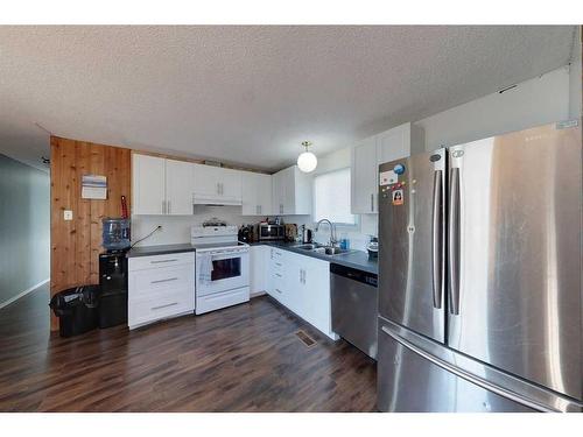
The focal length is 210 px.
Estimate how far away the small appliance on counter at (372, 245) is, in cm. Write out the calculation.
Edges: (373, 236), (372, 258)
Actual size ≈ 24.2 cm
Size in the image = √((373 - 372)² + (258 - 236)²) = 22 px
Distance = focal length · actual size / size in the image = 210 · 24.2 / 22 = 231.0 cm
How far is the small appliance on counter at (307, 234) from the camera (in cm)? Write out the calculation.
Edges: (304, 225), (305, 244)
Actual size ≈ 31.5 cm
Size in the image = √((305 - 304)² + (244 - 225)²) = 19 px
Distance = focal length · actual size / size in the image = 210 · 31.5 / 19 = 348.2 cm
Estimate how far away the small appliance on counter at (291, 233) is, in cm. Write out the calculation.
Edges: (291, 223), (291, 242)
Actual size ≈ 35.7 cm
Size in the image = 242 - 223 = 19 px
Distance = focal length · actual size / size in the image = 210 · 35.7 / 19 = 394.6 cm
